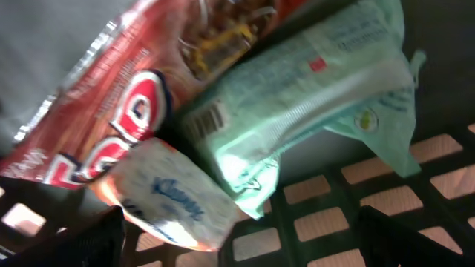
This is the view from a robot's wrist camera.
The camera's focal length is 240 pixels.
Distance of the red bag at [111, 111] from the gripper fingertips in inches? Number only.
2.8

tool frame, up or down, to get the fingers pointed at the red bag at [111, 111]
up

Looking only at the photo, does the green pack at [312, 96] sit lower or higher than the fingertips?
higher

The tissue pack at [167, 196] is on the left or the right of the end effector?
left

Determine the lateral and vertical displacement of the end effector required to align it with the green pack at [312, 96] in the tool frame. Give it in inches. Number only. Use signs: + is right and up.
[+1.1, +1.7]

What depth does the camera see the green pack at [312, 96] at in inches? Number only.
3.6

